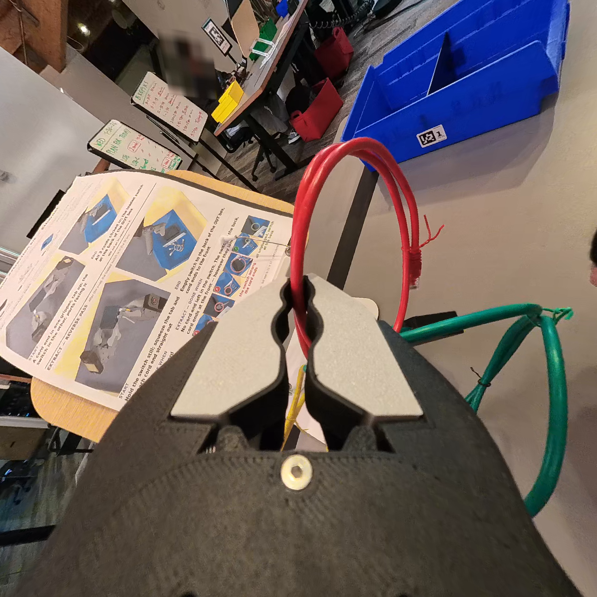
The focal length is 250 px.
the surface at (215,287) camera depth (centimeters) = 30.6
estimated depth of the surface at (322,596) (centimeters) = 3.6
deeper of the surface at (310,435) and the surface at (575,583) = surface at (310,435)
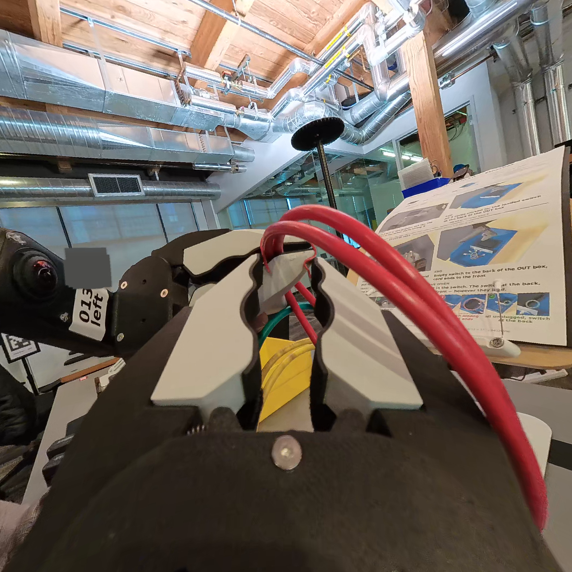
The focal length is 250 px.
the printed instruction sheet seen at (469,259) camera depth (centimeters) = 36.5
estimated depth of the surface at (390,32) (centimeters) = 228.2
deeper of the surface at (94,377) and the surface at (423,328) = surface at (94,377)
